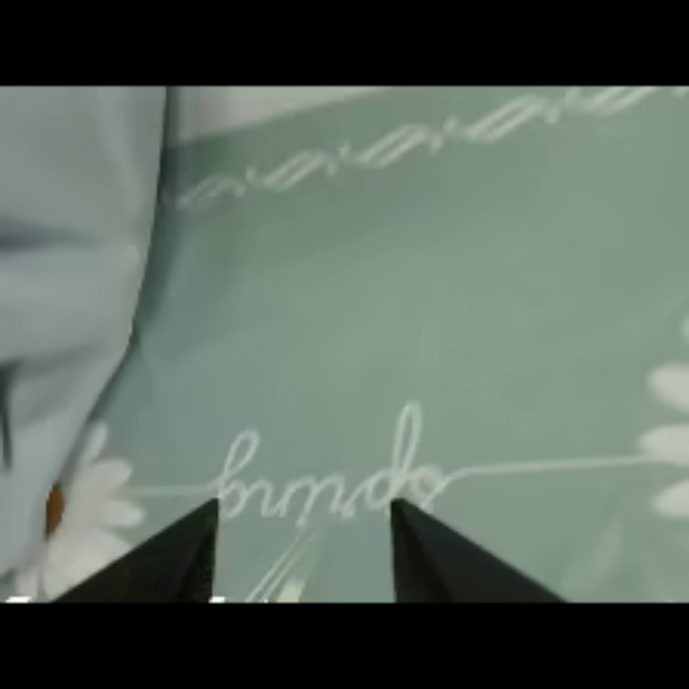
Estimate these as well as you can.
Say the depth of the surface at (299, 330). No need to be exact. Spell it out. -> ten inches
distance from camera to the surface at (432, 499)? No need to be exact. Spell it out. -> ten inches
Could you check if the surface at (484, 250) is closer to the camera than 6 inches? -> no
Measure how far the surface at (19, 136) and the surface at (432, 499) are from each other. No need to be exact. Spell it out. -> eight inches
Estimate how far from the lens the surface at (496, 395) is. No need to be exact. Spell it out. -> nine inches
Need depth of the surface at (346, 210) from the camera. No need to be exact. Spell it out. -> nine inches
